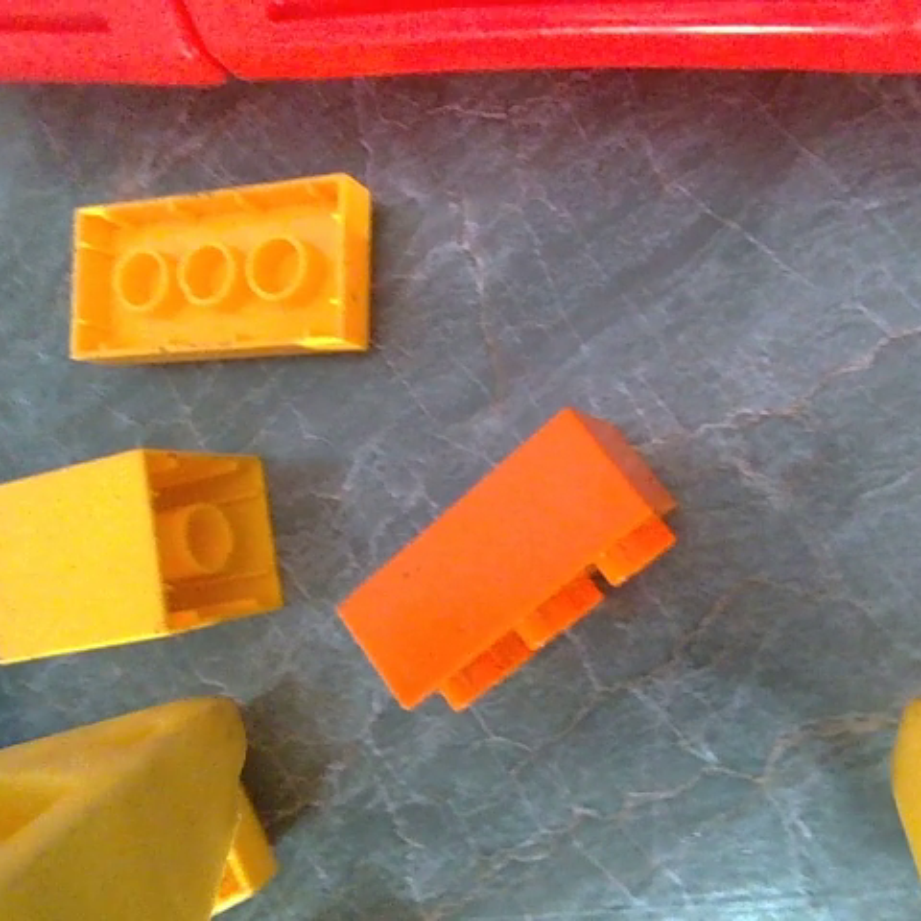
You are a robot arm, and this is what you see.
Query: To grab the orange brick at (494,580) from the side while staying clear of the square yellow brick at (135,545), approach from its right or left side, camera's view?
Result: right
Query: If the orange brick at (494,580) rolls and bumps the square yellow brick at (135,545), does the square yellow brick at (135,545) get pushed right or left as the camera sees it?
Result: left
